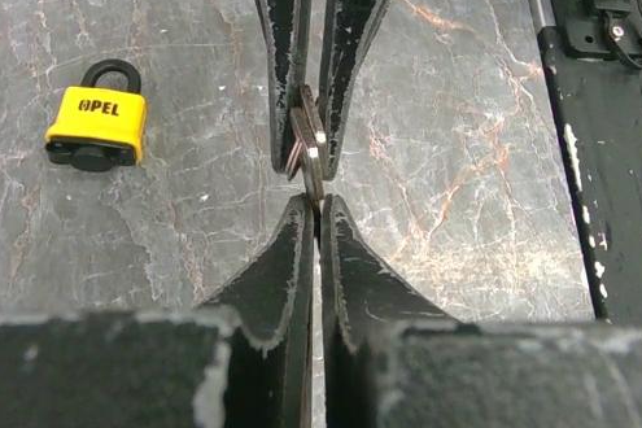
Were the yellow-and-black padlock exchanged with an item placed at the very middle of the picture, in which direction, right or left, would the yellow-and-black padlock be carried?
right
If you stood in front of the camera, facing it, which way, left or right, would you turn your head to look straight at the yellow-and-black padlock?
right
